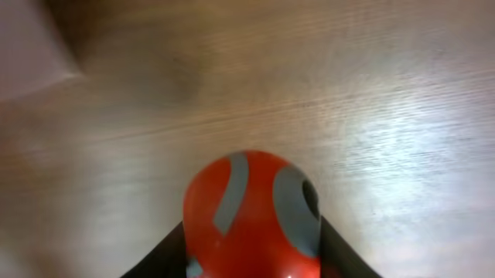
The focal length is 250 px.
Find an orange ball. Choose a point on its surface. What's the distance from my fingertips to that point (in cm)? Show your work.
Where the fingertips would meet: at (244, 230), depth ≈ 9.5 cm
Orange ball: at (251, 213), depth ≈ 6.8 cm
Ahead = object depth - fingertip depth = 6.8 - 9.5 = -2.7 cm
Right of the fingertips ≈ 0.2 cm
Down from the fingertips ≈ -1.5 cm
Distance = √(ahead² + right² + down²) = √((-2.7)² + 0.2² + (-1.5)²) = 3.1 cm
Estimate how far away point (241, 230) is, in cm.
6.6
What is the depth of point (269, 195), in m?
0.07
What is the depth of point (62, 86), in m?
0.17
